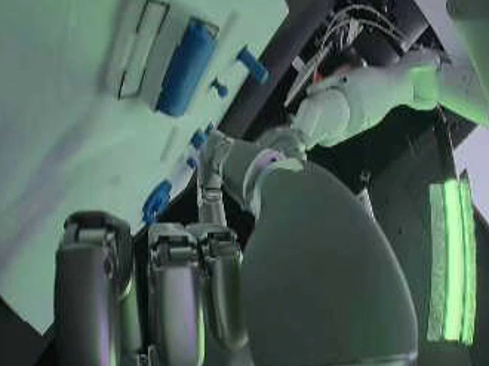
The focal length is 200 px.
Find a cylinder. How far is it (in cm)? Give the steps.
Position in the image: (187, 67)
Edges: (166, 114), (207, 24)
Size in pixels = sqrt((207 - 166)^2 + (114 - 24)^2) = 99 px
True size: about 6.3 cm
Depth = focal length * true size / size in pixels = 200 * 6.3 / 99 = 12.7 cm
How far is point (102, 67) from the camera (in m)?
0.09
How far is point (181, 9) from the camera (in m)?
0.10
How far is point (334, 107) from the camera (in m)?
0.38
